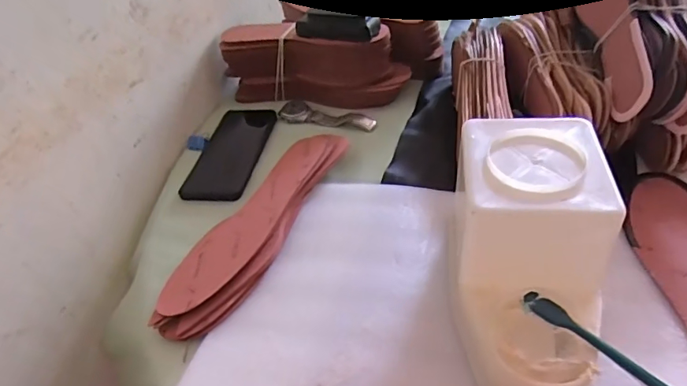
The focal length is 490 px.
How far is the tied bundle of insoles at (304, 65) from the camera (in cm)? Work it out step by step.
Edges: (225, 63), (409, 68)
Real span ≈ 24.6 cm
Span in pixels = √((409 − 225)² + (68 − 63)²) = 184 px
Distance from the camera = focal length × real span ÷ span in pixels = 490 × 24.6 ÷ 184 = 65.5 cm
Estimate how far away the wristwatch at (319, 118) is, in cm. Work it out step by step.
Edges: (279, 110), (376, 121)
Real span ≈ 12.8 cm
Span in pixels = √((376 − 279)² + (121 − 110)²) = 98 px
Distance from the camera = focal length × real span ÷ span in pixels = 490 × 12.8 ÷ 98 = 64.0 cm
